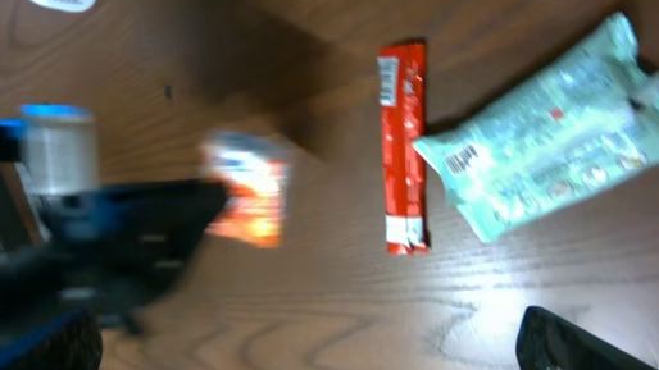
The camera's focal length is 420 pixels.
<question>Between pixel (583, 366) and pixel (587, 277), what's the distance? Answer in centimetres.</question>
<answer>Approx. 24.4 centimetres</answer>
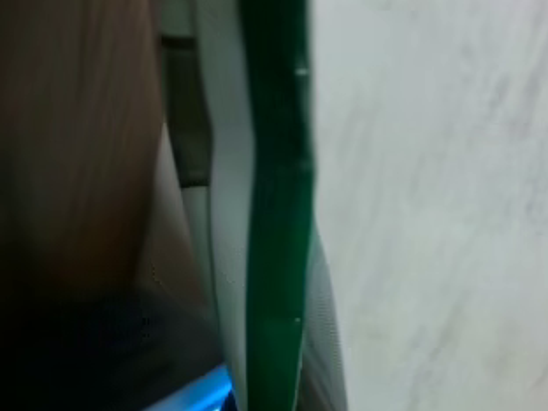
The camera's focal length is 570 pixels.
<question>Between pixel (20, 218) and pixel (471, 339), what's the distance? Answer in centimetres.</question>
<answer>Approx. 17.6 centimetres</answer>
